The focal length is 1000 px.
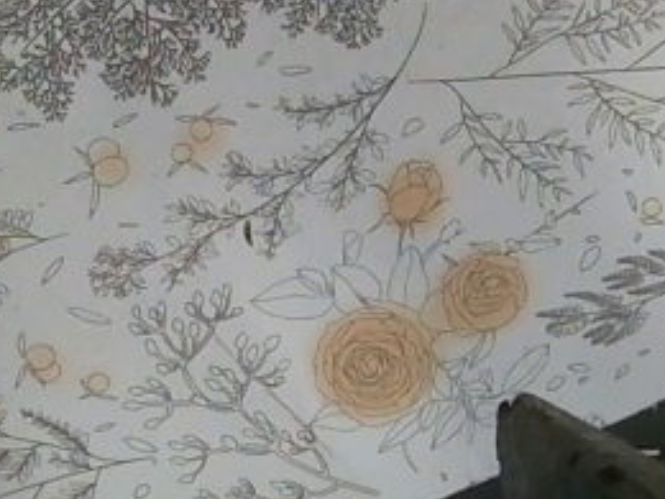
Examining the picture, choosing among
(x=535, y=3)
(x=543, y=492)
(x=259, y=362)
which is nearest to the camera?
(x=543, y=492)

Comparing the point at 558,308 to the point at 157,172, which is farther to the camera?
the point at 558,308

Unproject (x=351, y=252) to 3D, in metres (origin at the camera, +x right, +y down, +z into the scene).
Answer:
(0.005, 0.001, 0.314)

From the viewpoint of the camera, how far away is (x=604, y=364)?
33.2 cm

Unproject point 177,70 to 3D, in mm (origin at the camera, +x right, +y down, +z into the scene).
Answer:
(-46, -53, 295)

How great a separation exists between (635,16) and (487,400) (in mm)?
126

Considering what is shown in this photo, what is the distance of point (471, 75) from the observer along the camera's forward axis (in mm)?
304

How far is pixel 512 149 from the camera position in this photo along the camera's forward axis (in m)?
0.311

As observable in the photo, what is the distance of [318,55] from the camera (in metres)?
0.298

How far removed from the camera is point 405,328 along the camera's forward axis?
32.3 cm

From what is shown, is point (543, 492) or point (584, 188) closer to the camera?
point (543, 492)

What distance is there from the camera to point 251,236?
310 millimetres

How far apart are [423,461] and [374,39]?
0.138 m

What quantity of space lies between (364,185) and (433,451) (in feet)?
0.306

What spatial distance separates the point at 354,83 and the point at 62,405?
13.9 centimetres

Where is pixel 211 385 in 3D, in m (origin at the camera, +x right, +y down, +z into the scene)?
(-0.040, 0.044, 0.321)

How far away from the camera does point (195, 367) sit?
319 millimetres

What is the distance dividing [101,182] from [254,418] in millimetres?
92

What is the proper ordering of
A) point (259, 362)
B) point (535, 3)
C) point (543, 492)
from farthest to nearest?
point (259, 362) → point (535, 3) → point (543, 492)

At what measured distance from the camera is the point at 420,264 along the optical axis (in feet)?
1.041

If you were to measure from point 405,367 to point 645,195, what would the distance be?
0.091 m

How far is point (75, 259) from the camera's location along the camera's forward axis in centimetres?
30.6

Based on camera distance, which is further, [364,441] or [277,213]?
[364,441]
